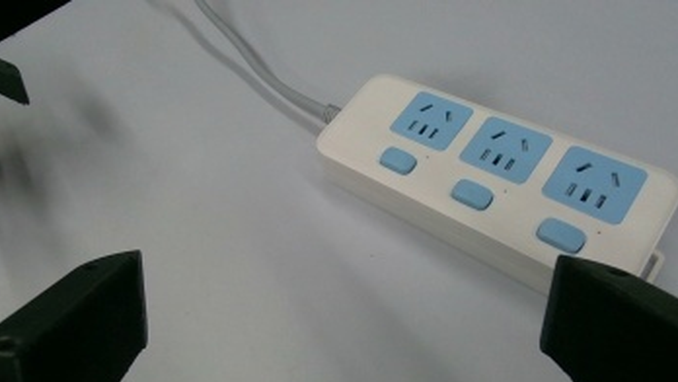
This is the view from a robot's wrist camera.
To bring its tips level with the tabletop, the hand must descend 11.1 centimeters.
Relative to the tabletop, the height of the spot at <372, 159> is 2.9 centimeters.
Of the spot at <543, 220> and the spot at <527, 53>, the spot at <543, 220> is higher.
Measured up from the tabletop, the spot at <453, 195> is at 2.9 centimeters.
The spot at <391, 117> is 2.9 centimeters above the tabletop.
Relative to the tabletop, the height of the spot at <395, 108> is 2.9 centimeters.
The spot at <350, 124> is 2.9 centimeters above the tabletop.
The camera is 21.2 centimeters above the tabletop.
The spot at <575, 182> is 2.9 centimeters above the tabletop.
